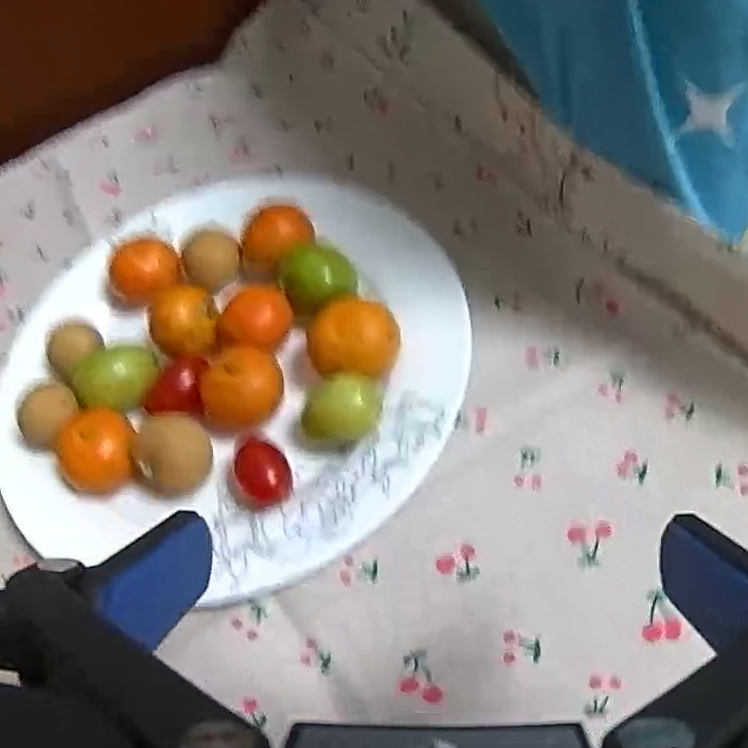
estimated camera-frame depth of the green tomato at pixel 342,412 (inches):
10
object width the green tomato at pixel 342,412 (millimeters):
25
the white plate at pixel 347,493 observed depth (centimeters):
25
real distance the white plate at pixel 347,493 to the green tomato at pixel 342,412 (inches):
1
